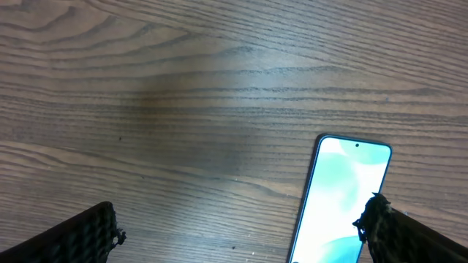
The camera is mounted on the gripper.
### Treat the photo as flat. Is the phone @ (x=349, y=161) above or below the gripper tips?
Above

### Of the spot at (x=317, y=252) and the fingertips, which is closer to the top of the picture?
The fingertips

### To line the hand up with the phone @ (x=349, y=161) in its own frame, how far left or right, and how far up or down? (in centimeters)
Right: 11 cm, then down: 5 cm

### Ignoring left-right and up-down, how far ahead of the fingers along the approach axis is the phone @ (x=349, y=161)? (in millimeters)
122 mm

